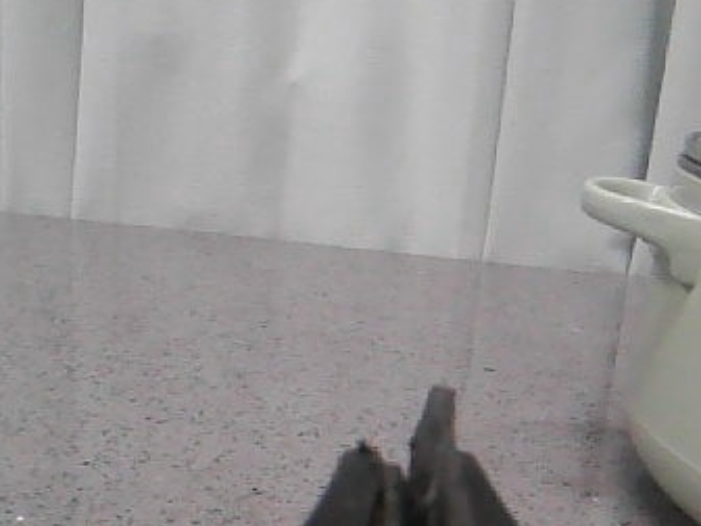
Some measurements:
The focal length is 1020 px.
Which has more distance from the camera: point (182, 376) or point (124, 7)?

Point (124, 7).

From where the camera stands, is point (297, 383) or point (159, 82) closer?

Point (297, 383).

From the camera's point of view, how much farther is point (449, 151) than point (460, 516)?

26.6 in.

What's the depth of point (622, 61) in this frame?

29.5 in.

